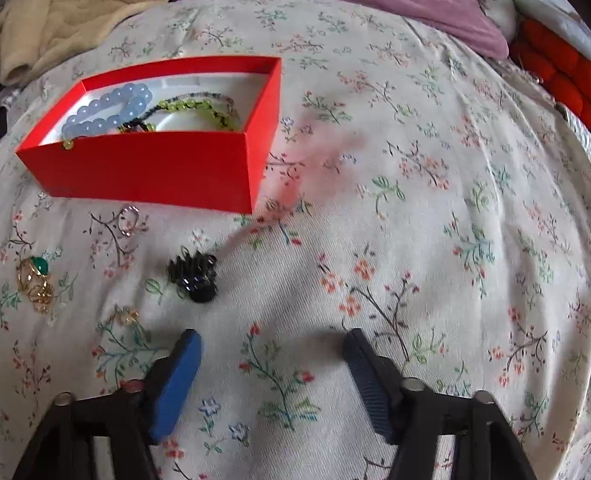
The camera is separated from point column 250, row 160 by 119 millimetres.
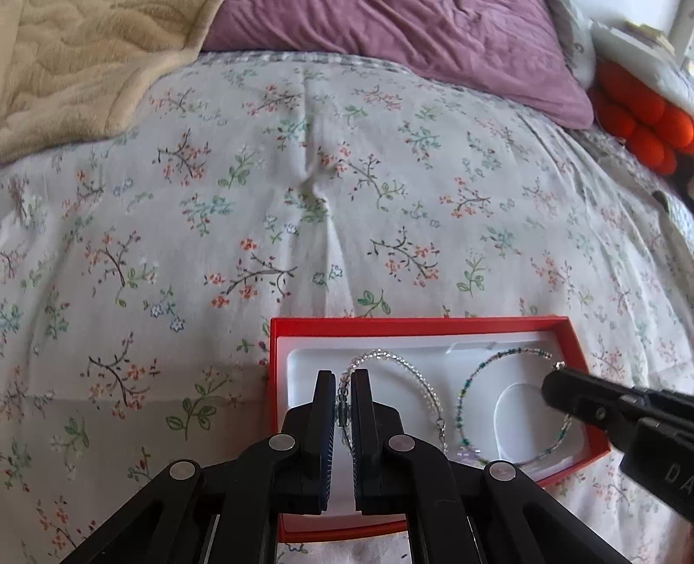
The camera is separated from point column 184, row 261 by 194 millimetres.
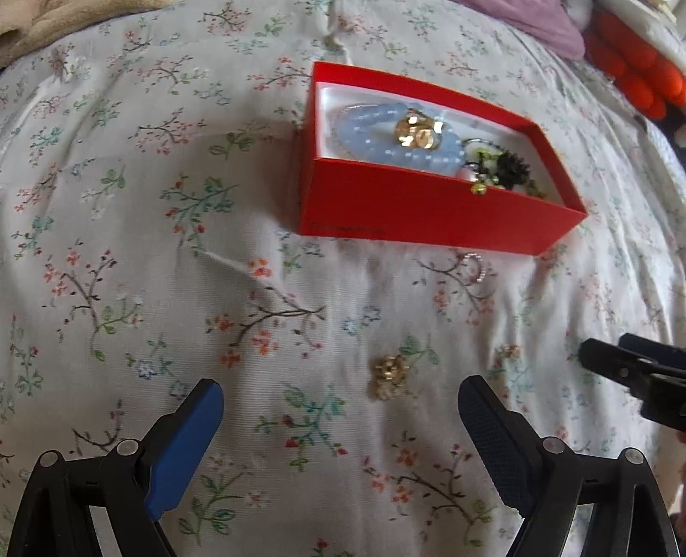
The camera is separated from point column 315, row 22 by 240 millimetres.
